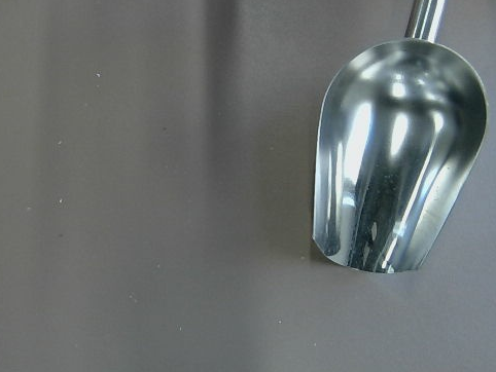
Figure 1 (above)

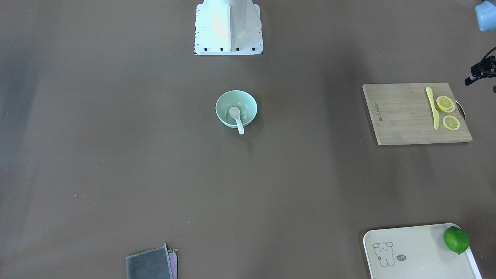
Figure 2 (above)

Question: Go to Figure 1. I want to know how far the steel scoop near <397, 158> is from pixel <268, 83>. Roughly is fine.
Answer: 10 cm.

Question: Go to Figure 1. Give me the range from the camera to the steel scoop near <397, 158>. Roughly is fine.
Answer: 31 cm.

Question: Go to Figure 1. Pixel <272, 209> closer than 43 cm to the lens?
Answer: Yes.

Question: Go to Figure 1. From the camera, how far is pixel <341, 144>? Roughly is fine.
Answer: 31 cm.

